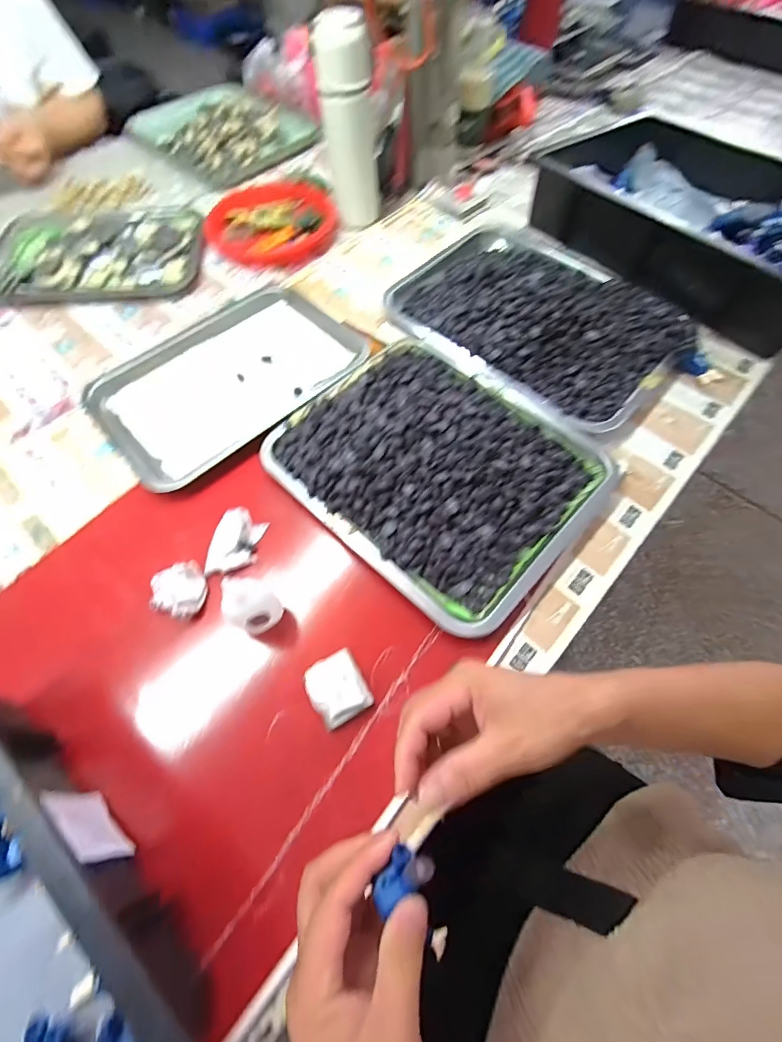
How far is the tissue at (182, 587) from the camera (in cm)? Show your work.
Opposite edges: (181, 562), (181, 620)
True size ≈ 5.5 cm
Size in pixels = 620 - 562 = 58 px
Focal length ≈ 420 px
Distance from the camera = focal length * true size / size in pixels = 420 * 5.5 / 58 = 39.8 cm
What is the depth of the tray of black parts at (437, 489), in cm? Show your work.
Opposite edges: (330, 385), (546, 572)
True size ≈ 29.7 cm
Size in pixels = sqrt((546 - 330)^2 + (572 - 385)^2) = 286 px
Distance from the camera = focal length * true size / size in pixels = 420 * 29.7 / 286 = 43.6 cm
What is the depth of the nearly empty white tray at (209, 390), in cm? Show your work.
Opposite edges: (115, 450), (322, 312)
True size ≈ 31.2 cm
Size in pixels = sqrt((322 - 115)^2 + (450 - 312)^2) = 249 px
Distance from the camera = focal length * true size / size in pixels = 420 * 31.2 / 249 = 52.6 cm
